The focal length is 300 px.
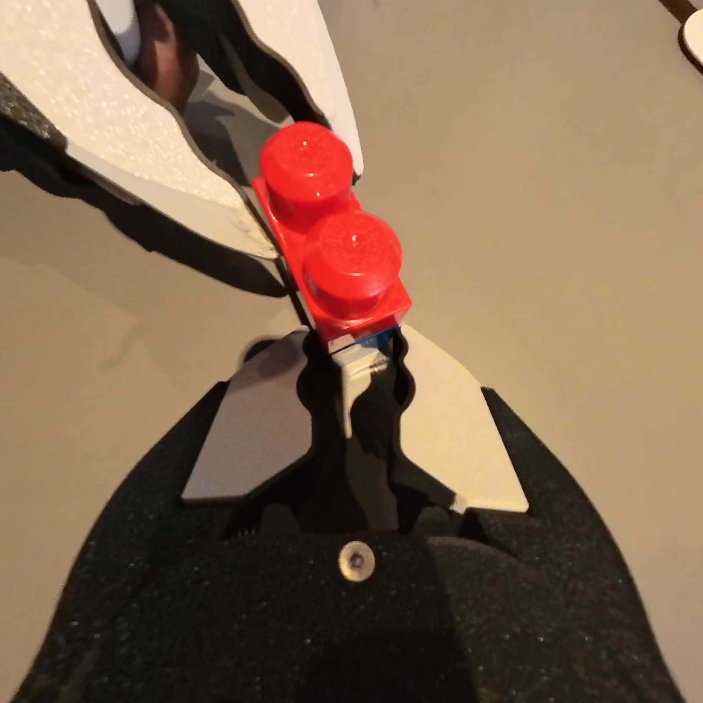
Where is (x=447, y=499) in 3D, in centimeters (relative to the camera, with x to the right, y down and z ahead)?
(2.0, 3.1, 6.3)

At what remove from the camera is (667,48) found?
0.653 feet

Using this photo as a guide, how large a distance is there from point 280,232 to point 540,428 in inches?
5.66

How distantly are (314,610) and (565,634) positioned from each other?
3.5 centimetres

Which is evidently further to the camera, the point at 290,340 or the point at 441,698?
the point at 290,340

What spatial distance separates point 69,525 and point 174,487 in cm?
11.8

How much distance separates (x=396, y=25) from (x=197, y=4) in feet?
0.589

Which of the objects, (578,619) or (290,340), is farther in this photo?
(290,340)

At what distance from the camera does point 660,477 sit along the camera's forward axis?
141 millimetres

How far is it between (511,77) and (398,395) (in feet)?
0.741

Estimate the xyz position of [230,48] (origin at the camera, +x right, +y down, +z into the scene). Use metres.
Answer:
(-0.038, -0.095, 0.094)

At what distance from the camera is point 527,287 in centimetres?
16.0

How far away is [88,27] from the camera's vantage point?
7.1 centimetres

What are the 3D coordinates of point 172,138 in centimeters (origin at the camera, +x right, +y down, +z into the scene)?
(-4.7, -5.7, 8.0)

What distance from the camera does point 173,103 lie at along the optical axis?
12.6 centimetres

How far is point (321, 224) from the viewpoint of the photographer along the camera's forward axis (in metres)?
0.080

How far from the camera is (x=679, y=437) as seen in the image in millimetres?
145

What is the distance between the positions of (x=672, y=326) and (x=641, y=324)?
0.054 feet

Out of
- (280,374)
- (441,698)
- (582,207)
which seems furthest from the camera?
(582,207)

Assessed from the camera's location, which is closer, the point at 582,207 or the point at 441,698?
the point at 441,698

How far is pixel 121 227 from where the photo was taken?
0.163 meters

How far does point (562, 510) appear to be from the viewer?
0.195ft

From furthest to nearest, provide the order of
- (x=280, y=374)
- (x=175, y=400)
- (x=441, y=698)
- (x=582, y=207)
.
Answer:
1. (x=582, y=207)
2. (x=175, y=400)
3. (x=280, y=374)
4. (x=441, y=698)
